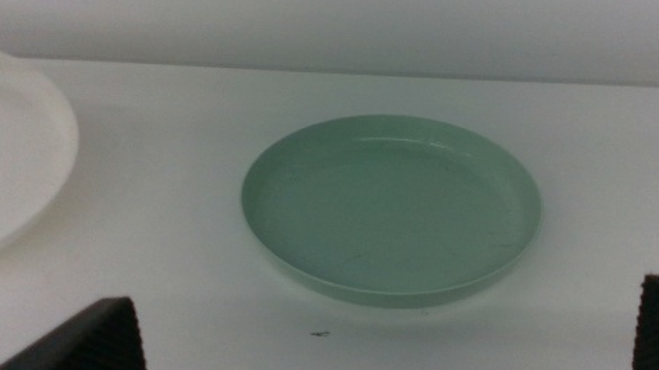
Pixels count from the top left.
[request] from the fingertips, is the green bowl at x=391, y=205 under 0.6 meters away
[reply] Yep.
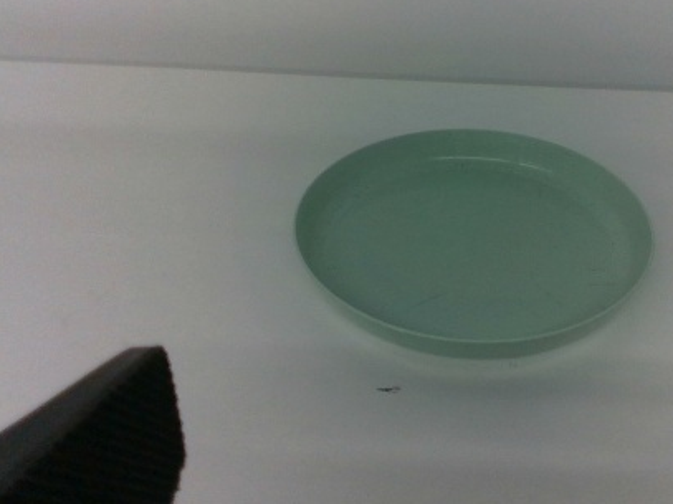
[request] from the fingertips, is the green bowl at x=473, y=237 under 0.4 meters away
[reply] Yep.
